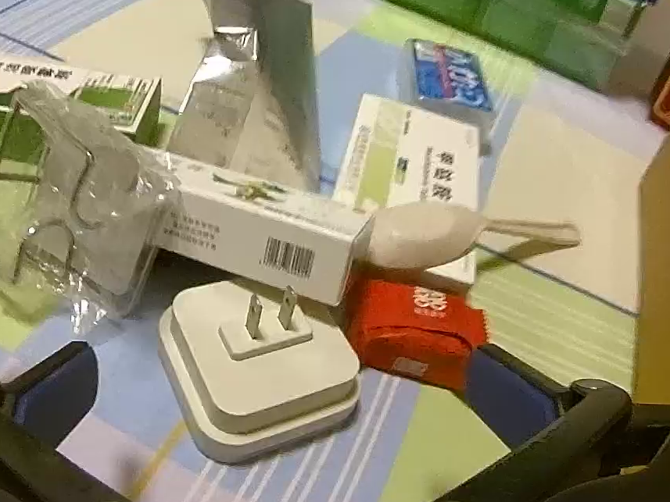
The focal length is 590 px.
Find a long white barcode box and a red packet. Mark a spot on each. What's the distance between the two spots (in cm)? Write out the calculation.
Long white barcode box: pixel (268, 229), depth ≈ 20.5 cm
Red packet: pixel (413, 322), depth ≈ 22.4 cm
Gap across the image ≈ 6.7 cm
Depth gap = 22.4 − 20.5 = 1.9 cm
Total distance = √(gap across the image² + depth gap²) = √(6.7² + 1.9²) = 7.0 cm
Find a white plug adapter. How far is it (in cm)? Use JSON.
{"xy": [260, 363], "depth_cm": 19.3}
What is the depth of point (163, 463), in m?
0.19
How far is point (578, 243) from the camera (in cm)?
30.8
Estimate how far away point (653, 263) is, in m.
0.28
